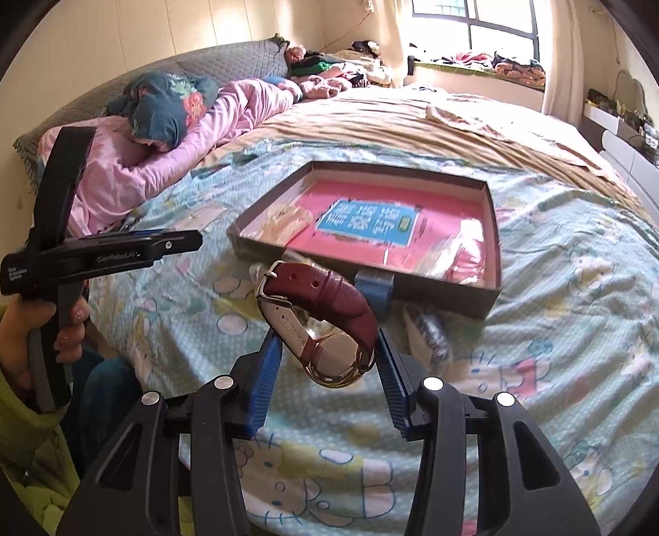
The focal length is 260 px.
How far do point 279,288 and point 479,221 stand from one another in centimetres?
31.4

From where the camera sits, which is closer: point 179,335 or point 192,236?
point 192,236

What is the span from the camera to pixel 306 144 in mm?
624

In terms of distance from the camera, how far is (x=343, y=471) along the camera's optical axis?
0.126 metres

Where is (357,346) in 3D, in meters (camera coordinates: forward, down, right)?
(0.111, 0.035, 0.013)

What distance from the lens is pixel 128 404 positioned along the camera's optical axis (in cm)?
19.3

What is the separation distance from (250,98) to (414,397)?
3.914ft

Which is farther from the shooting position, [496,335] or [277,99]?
[277,99]

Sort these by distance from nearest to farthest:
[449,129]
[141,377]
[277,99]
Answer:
[141,377]
[449,129]
[277,99]

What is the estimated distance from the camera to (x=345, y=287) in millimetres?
105

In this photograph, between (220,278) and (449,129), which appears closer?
(220,278)

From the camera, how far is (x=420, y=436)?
6.3 cm

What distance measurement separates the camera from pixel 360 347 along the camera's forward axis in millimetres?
109

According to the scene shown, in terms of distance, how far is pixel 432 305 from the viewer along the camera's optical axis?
0.677ft

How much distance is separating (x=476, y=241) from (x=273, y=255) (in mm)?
244

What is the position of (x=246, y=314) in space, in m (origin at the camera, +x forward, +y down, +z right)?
(0.243, 0.046, -0.083)

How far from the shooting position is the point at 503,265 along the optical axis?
0.243m

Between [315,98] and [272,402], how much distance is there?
1.620 m

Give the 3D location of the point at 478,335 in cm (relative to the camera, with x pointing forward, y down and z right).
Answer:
(19.5, 6.0, 13.4)

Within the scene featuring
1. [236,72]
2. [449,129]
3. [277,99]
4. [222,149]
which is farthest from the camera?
[236,72]

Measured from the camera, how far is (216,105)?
726mm

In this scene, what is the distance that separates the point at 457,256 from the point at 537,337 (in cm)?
12.8

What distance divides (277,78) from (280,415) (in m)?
1.568
